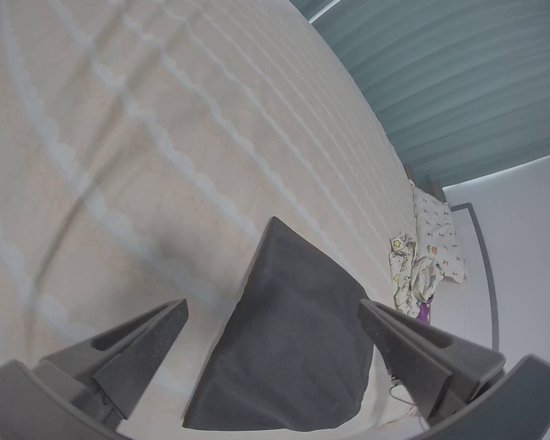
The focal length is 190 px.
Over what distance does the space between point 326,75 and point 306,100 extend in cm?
30.8

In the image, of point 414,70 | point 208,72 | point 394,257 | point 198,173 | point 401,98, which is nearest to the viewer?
point 198,173

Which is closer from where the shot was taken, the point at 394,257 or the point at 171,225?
the point at 171,225

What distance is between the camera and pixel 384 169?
69.0 centimetres

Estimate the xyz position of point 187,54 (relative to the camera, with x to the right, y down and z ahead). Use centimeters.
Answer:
(-11.0, -20.9, 17.0)

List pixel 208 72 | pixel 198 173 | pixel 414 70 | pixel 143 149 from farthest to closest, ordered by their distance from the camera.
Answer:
1. pixel 414 70
2. pixel 208 72
3. pixel 198 173
4. pixel 143 149

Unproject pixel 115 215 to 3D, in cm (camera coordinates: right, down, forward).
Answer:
(-11.5, -0.3, 10.9)

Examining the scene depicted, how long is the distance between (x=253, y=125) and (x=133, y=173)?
0.157m

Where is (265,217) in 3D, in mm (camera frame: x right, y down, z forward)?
(-10, -3, 206)

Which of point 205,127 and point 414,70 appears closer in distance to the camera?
point 205,127

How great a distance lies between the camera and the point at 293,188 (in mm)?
249

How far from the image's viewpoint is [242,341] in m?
0.140

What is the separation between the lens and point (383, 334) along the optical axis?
0.220 ft

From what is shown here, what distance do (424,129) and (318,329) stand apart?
67.39 inches

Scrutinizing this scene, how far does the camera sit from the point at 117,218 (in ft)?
0.358

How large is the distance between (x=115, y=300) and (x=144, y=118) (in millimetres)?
151

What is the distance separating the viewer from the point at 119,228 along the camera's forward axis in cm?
10.9

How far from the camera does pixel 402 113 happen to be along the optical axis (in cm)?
114.1

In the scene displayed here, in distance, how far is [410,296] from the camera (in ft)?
1.536

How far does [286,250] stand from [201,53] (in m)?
0.278

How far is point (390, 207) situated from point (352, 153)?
29.2 cm

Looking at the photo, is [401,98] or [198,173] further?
[401,98]

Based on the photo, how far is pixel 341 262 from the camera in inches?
11.59
